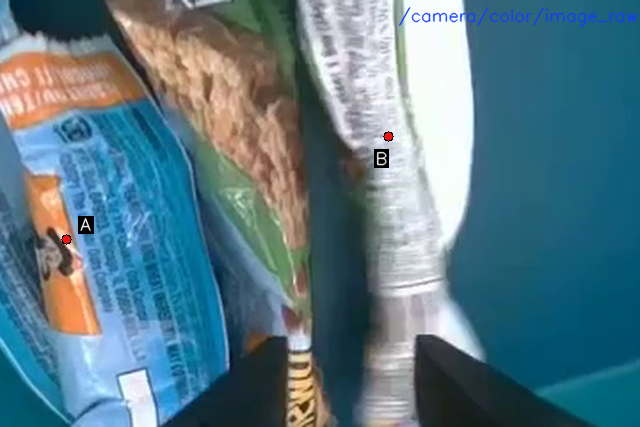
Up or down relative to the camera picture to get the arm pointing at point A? Up
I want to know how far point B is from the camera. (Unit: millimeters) Approximately 113 mm
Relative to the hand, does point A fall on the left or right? Left
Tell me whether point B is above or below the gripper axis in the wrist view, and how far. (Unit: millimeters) 39 mm up
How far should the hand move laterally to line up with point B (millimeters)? 7 mm right
